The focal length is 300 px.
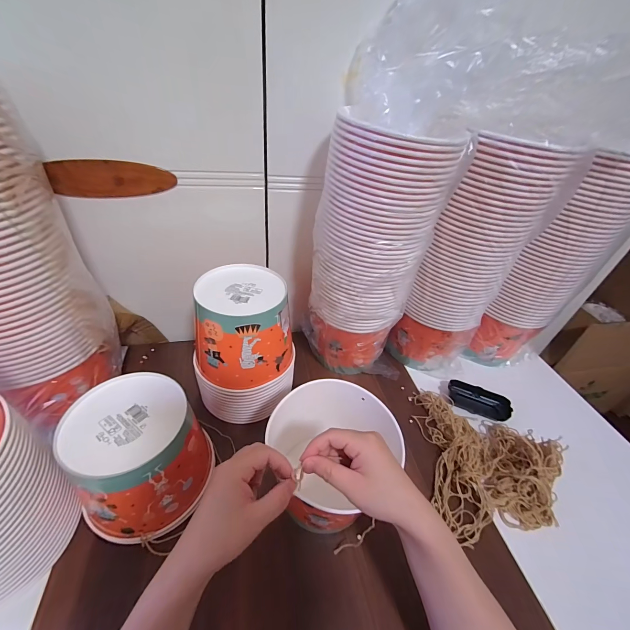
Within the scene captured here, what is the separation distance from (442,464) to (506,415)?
0.170 m

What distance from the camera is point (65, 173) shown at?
1.326 ft

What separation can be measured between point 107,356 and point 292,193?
389 mm

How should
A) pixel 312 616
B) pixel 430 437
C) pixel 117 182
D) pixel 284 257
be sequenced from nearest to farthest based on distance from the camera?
pixel 312 616 → pixel 117 182 → pixel 430 437 → pixel 284 257

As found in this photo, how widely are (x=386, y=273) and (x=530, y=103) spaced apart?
0.251 metres

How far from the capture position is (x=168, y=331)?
62.5 centimetres

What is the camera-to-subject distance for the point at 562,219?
0.447 metres

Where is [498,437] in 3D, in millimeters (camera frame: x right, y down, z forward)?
(309, 206, 502)

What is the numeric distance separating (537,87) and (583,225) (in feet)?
0.738

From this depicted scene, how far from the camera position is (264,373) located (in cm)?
44.7

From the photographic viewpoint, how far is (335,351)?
1.832 feet

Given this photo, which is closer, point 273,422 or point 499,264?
point 273,422

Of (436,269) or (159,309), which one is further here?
(159,309)

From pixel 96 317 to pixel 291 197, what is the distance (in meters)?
0.343

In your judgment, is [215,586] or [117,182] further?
[117,182]

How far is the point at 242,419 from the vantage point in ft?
1.619

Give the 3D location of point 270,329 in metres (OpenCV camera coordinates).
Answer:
(-0.062, 0.020, 0.412)

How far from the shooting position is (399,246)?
401 millimetres

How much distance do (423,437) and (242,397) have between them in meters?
0.315

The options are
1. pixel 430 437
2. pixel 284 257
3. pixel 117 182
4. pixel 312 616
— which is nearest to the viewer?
pixel 312 616

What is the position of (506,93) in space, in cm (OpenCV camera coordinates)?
(22.0, -25.4, 34.2)

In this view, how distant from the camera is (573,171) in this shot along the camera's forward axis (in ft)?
1.229

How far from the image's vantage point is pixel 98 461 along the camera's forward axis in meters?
0.310
